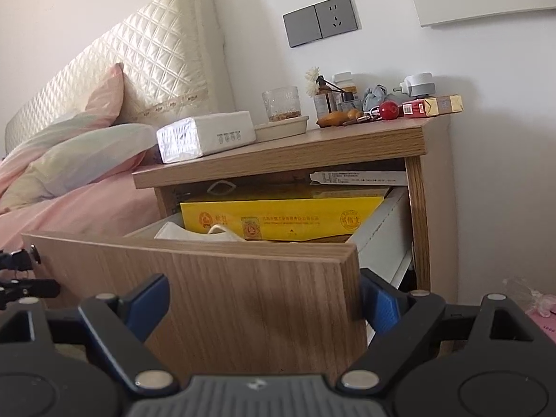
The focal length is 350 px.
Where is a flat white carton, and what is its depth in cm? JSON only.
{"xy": [362, 177], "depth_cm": 36.0}
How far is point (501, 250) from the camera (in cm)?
60.8
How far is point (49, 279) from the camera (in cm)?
29.5
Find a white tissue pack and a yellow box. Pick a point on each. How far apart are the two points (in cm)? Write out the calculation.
White tissue pack: at (205, 134), depth ≈ 49.5 cm
Yellow box: at (281, 219), depth ≈ 39.2 cm
Offset in the image plane ≈ 15.3 cm
Depth offset = 49.5 − 39.2 = 10.3 cm
Straight-line distance = √(offset in the image plane² + depth offset²) = √(15.3² + 10.3²) = 18.4 cm
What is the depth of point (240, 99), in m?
0.915
